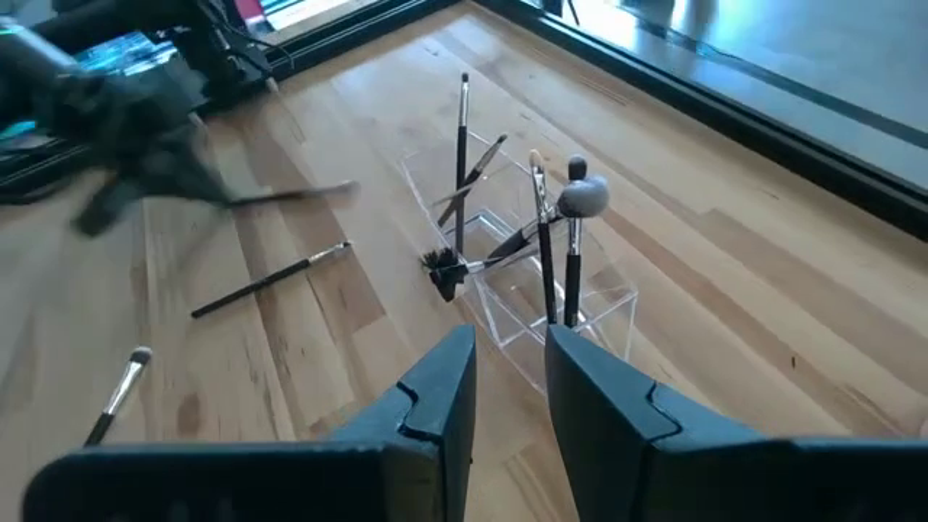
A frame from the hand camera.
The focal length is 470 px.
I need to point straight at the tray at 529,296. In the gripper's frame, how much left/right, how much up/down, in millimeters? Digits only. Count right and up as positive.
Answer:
29, -86
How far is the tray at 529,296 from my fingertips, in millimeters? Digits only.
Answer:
231
